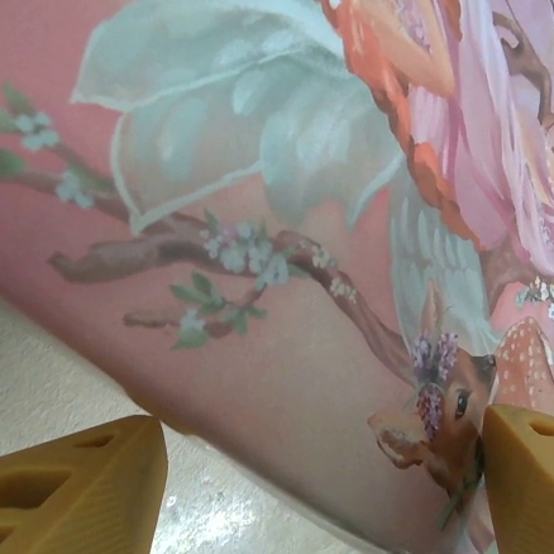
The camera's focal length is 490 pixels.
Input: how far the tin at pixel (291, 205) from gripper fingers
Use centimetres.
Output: 5.1 cm
